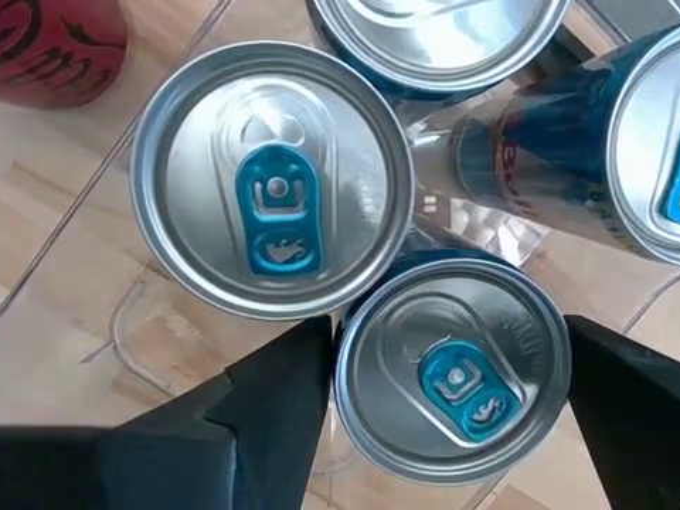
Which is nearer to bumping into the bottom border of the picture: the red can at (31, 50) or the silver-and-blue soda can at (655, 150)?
the silver-and-blue soda can
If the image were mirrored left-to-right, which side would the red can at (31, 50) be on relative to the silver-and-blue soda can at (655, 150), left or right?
right
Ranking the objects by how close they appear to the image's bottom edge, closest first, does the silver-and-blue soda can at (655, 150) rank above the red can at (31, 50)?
yes
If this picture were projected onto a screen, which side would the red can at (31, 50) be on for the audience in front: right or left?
left
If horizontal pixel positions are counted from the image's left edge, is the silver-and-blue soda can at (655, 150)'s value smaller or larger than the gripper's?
larger
